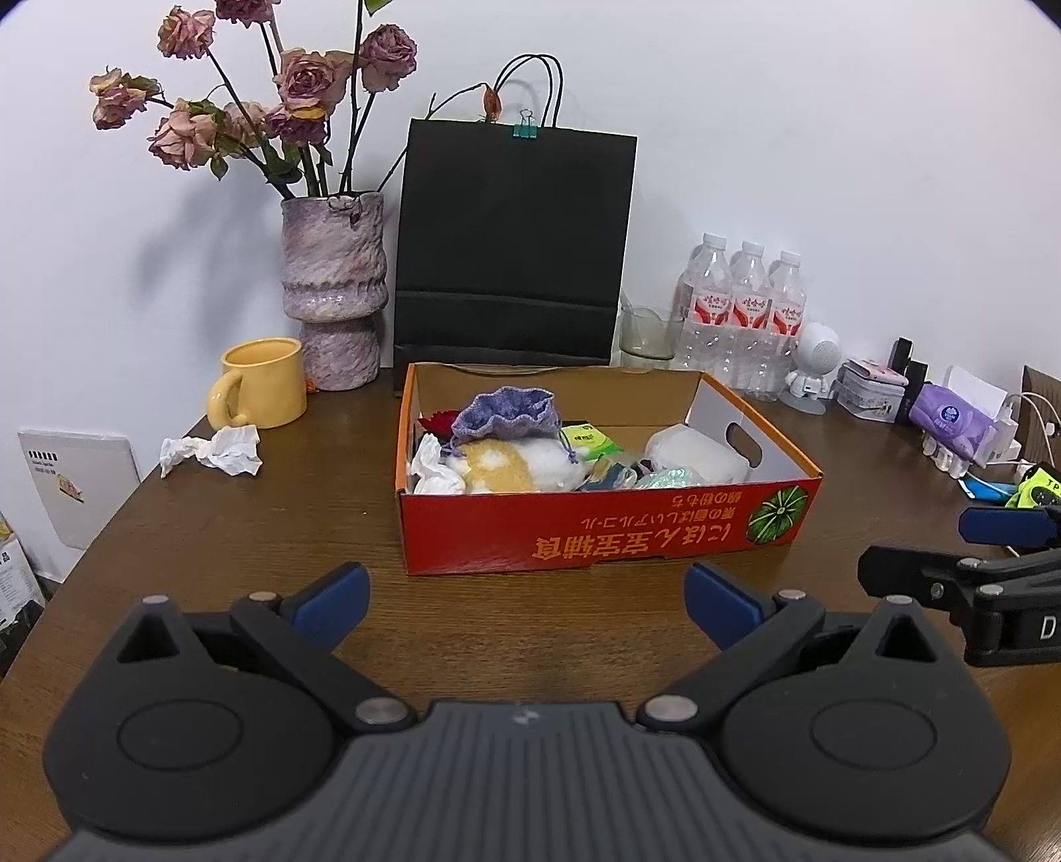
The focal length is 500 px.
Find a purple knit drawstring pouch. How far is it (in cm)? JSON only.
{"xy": [506, 414], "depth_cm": 37.6}
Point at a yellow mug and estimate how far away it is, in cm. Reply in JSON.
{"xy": [259, 390], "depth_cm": 46.7}
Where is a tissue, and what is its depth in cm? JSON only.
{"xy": [230, 450], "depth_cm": 41.8}
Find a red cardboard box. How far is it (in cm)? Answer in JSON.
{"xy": [576, 528], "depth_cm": 32.5}
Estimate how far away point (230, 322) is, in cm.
63.6
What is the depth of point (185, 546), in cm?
31.9
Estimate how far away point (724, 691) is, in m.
0.063
